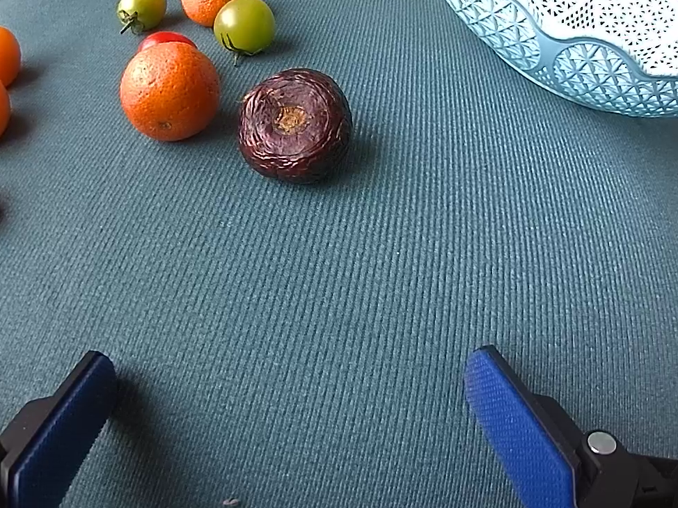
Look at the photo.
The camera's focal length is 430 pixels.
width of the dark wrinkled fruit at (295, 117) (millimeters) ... 38
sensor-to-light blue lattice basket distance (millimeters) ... 126
